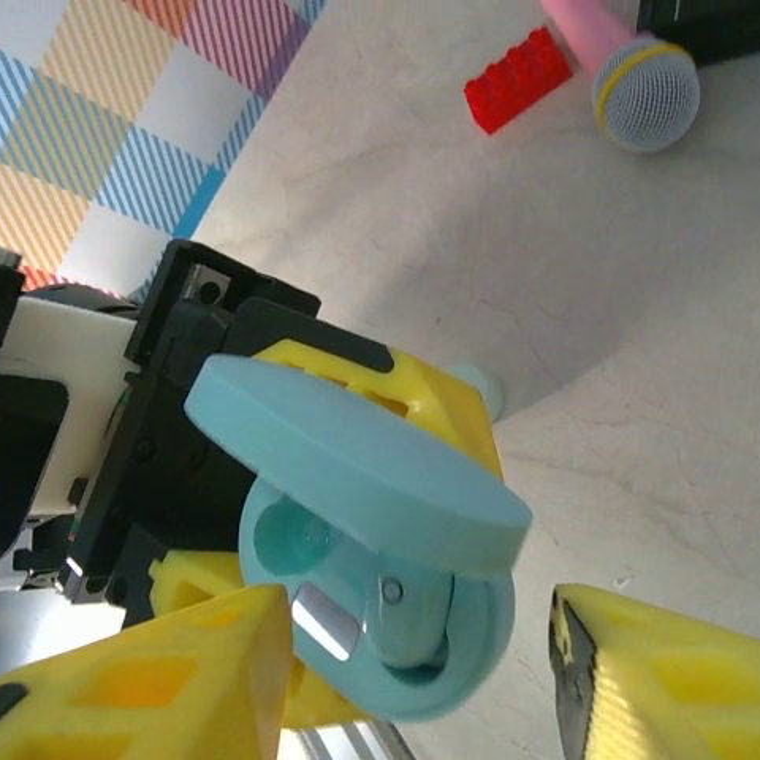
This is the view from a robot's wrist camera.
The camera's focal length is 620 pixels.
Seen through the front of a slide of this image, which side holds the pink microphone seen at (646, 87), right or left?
right
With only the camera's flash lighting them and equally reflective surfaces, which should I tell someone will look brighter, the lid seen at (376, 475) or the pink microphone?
the lid
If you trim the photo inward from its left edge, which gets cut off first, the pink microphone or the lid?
the lid
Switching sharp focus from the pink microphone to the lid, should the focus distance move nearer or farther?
nearer
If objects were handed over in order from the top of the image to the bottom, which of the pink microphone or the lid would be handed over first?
the pink microphone
